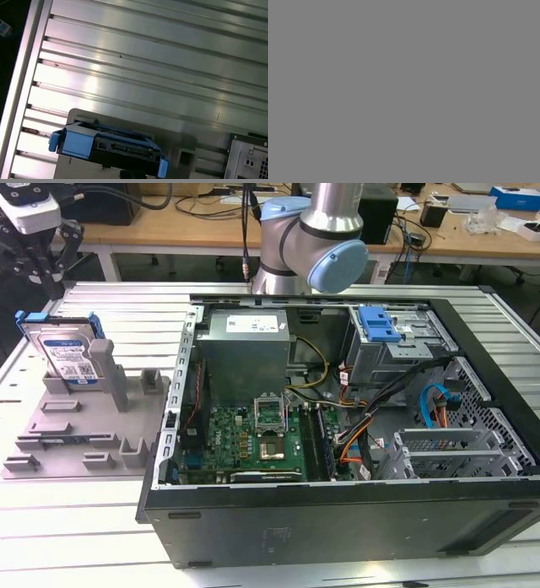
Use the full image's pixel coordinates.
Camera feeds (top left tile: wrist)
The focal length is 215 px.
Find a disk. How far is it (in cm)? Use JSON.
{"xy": [108, 146], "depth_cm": 20.6}
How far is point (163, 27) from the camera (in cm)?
37.0
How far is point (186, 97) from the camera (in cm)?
36.5
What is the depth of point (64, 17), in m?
0.371
